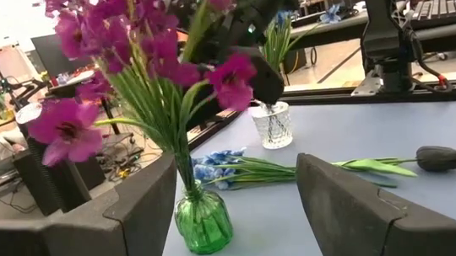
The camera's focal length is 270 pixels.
How far in the gripper's pointing direction does the dark bud at [438, 159] lie beyond the fingertips?

Approximately 20.3 centimeters.

How far is the dark bud at [438, 159] displaced sideways from the gripper fingers?

Right by 27.0 centimeters.

